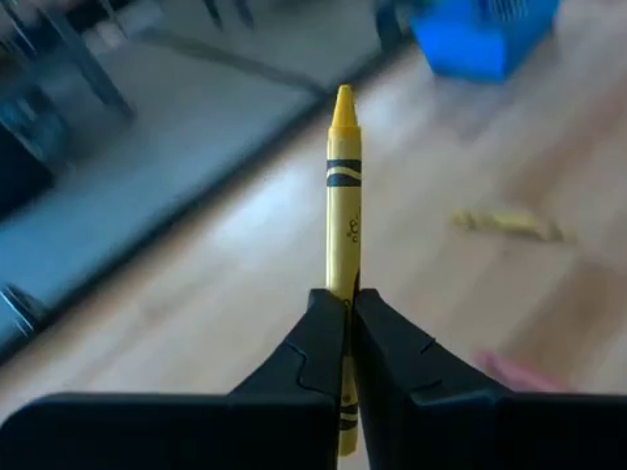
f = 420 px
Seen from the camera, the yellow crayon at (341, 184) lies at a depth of 100 millimetres.
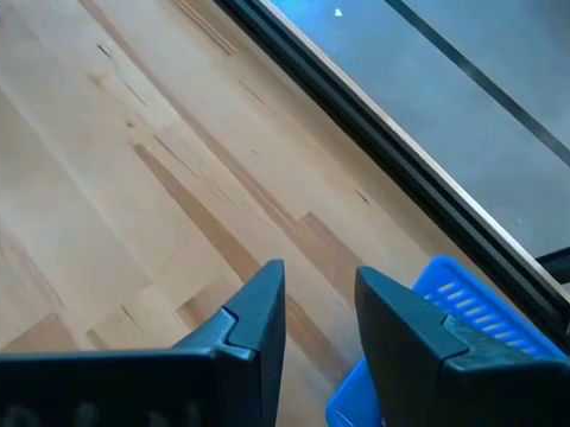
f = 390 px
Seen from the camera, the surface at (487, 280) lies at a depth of 280 millimetres.
